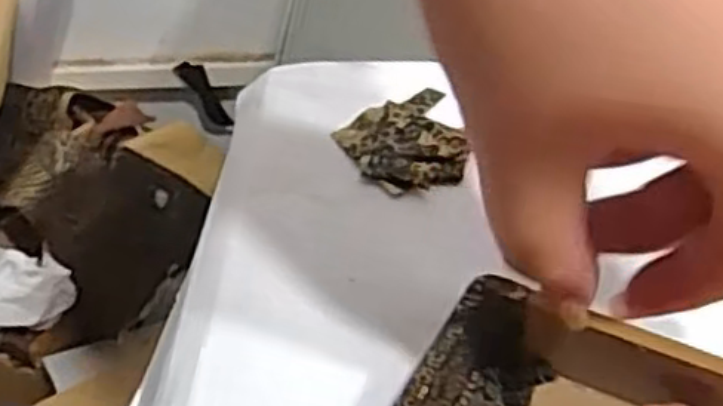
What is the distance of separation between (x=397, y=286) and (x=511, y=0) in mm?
146

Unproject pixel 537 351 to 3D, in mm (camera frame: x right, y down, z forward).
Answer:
(49, 41, 266)

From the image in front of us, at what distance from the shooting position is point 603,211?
0.836 ft

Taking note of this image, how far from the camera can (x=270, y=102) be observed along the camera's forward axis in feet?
1.201

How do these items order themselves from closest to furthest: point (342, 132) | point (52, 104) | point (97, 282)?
point (342, 132)
point (97, 282)
point (52, 104)

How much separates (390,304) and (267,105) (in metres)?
0.107

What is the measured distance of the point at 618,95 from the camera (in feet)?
0.574

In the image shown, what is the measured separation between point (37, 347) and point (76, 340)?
3.9 cm

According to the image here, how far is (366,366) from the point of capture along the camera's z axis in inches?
11.04

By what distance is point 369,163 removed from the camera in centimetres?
33.8

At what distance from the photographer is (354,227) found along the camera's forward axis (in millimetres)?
320

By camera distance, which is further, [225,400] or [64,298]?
[64,298]

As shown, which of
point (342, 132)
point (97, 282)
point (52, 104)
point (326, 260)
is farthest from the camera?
point (52, 104)

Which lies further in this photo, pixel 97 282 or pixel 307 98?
pixel 97 282

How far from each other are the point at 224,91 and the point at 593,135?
31.47 inches

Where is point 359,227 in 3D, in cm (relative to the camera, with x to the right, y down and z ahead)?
(0.0, 0.8, 32.0)

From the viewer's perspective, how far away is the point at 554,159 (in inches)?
7.48

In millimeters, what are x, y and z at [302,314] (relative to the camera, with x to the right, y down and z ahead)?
(-17, 33, 293)

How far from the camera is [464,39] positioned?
17.6cm

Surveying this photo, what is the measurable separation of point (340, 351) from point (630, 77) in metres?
0.141

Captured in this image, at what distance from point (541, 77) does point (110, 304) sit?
0.672 meters

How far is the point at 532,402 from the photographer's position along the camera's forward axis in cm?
26.2

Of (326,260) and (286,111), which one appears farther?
(286,111)
